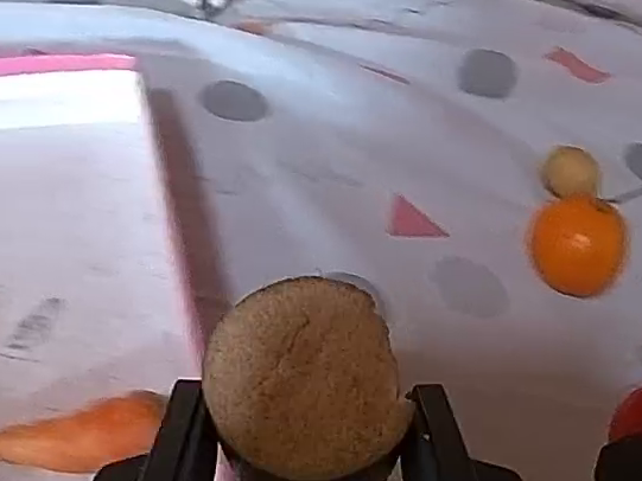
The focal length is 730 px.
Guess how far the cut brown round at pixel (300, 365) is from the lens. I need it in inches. 4.2 inches.
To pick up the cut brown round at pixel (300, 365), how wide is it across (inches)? 1.2 inches.
